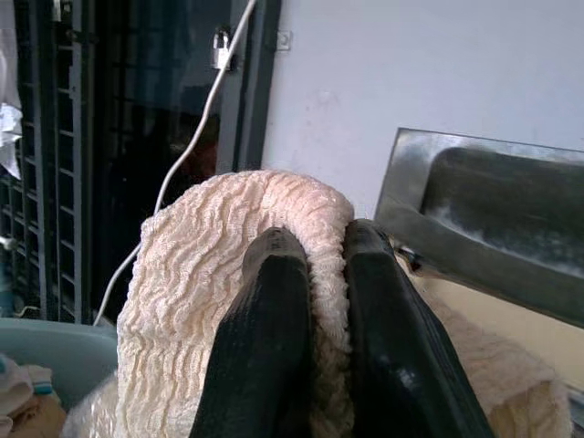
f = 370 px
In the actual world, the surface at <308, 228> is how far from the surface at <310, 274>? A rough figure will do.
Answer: 16 mm
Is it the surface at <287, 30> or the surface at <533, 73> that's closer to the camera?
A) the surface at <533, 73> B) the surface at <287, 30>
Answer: A
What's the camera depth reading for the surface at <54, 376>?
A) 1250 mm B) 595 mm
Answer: B
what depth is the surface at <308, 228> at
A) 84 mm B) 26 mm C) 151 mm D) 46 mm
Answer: A
